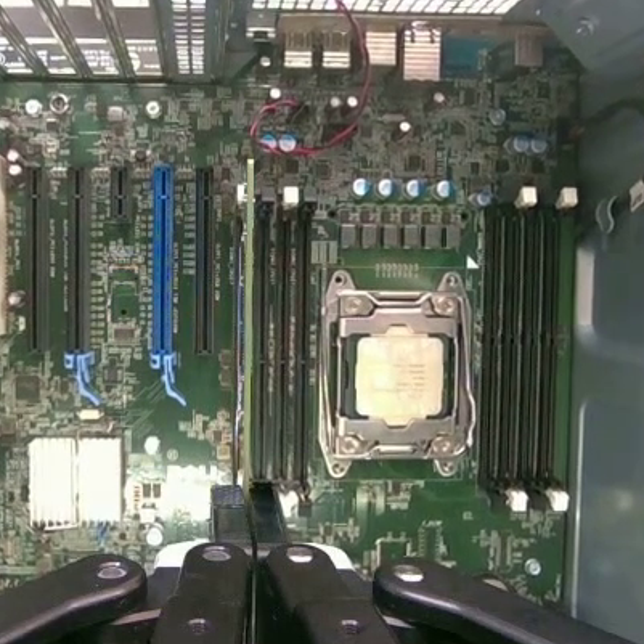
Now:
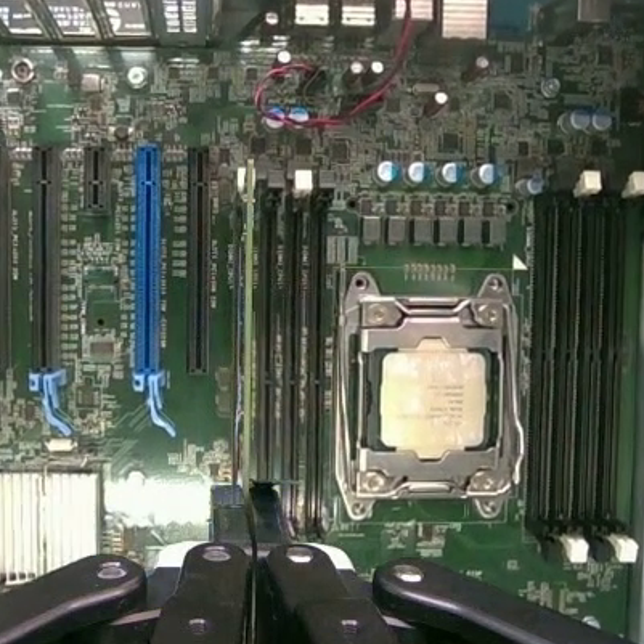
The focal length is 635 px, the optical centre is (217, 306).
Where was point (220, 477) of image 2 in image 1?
[222, 444]
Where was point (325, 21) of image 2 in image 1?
[309, 64]
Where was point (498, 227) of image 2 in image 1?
[454, 233]
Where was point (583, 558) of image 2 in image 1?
[523, 507]
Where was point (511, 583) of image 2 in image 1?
[466, 531]
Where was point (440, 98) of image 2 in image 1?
[404, 127]
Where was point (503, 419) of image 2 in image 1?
[458, 393]
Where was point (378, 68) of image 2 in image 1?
[353, 102]
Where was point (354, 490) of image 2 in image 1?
[334, 452]
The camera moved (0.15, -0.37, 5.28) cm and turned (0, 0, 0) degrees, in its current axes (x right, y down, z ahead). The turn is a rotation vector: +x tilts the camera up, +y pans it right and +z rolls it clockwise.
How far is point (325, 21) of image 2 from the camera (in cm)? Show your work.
In image 1: (309, 64)
Lens distortion: small
With the camera's turn undone = (309, 64) rotated by (0, 0, 0) degrees = (309, 64)
Disparity in y = 64 − 21 = 43 px
Pixels from centre = 64 − 306 = -242 px
Depth = (focal length × move down − pixels from centre × move ahead) / disparity = (635 × (-0.37) − (-242) × 5.28) / 43 = (-234.95 − (-1277.76)) / 43 = 1042.81 / 43 = 24.3 cm
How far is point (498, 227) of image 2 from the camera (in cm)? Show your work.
In image 1: (454, 233)
Lens distortion: small
With the camera's turn undone = (454, 233) rotated by (0, 0, 0) degrees = (454, 233)
Disparity in x = 454 − 498 = -44 px
Pixels from centre = 454 − 217 = 237 px
Depth = (focal length × move right − pixels from centre × move ahead) / disparity = (635 × 0.15 − 237 × 5.28) / (-44) = (95.25 − 1251.36) / (-44) = -1156.11 / (-44) = 26.3 cm
